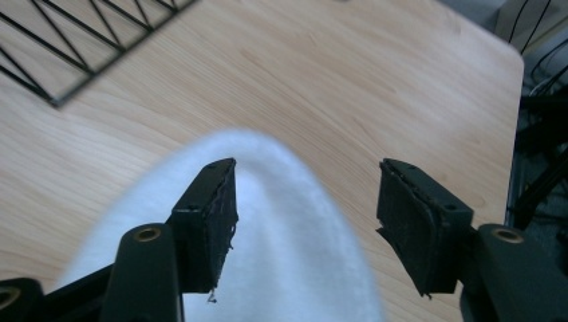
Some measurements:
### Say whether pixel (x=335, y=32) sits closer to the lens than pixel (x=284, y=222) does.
no

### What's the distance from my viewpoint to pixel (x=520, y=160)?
approximately 107.9 cm

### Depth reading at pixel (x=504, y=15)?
approximately 145.7 cm

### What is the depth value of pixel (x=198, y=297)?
approximately 17.6 cm

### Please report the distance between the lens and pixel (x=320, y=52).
approximately 28.2 cm

